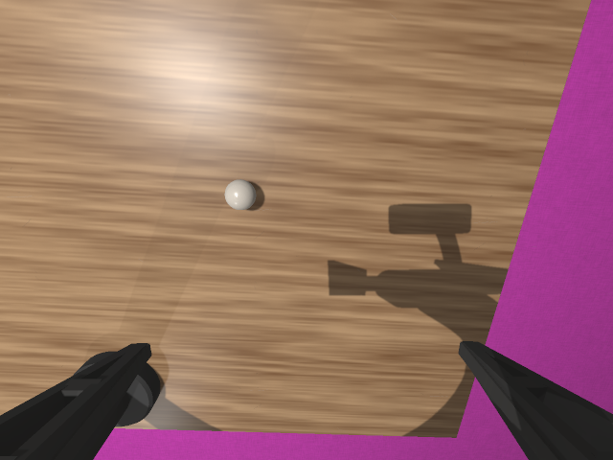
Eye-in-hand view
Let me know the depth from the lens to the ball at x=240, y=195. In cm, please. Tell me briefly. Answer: 22.4cm, roughly.
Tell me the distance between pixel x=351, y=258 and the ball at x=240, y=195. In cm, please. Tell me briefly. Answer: ~12.4cm
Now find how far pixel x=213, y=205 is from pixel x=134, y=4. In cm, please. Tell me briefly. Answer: Best guess: 16.2cm.
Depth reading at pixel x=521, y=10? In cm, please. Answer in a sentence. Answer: I'd estimate 21.1cm.
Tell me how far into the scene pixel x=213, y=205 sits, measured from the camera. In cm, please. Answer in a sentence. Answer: I'd estimate 25.3cm.
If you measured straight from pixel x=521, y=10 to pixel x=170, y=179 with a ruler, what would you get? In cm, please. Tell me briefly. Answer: Roughly 31.9cm.
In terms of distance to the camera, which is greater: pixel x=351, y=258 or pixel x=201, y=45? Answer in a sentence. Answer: Pixel x=351, y=258 is further.
